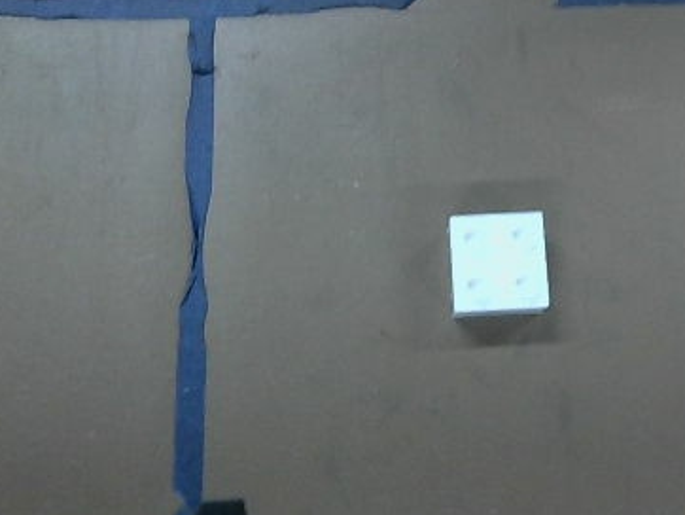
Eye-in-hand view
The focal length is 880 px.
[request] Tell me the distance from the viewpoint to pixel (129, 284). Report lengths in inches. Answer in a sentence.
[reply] The range from the camera to pixel (129, 284) is 12.6 inches.
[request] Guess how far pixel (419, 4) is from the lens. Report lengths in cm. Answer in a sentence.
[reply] The camera sees pixel (419, 4) at a depth of 32.7 centimetres.
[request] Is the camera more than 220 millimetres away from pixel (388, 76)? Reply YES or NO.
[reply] YES
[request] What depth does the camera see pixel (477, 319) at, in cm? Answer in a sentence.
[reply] Pixel (477, 319) has a depth from the camera of 30.6 centimetres.
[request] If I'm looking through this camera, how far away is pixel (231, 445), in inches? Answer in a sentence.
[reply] Relative to the camera, pixel (231, 445) sits at a depth of 12.1 inches.
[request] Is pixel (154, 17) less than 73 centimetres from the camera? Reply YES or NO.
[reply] YES
